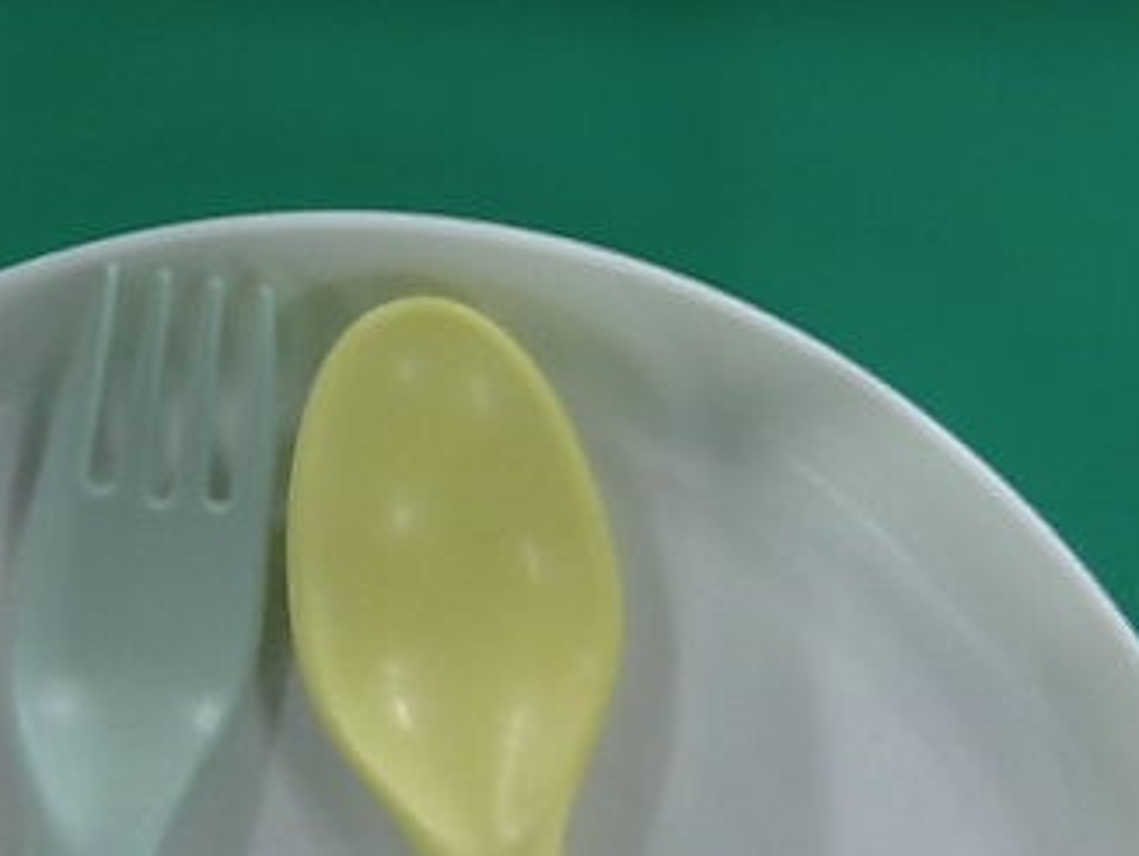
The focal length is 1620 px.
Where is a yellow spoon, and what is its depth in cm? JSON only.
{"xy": [459, 602], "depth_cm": 16.5}
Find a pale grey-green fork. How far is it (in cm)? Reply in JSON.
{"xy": [141, 634], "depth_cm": 16.6}
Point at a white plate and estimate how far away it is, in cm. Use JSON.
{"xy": [906, 812], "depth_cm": 17.3}
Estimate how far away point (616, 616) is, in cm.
16.7
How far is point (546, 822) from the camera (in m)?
0.163
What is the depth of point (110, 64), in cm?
18.5
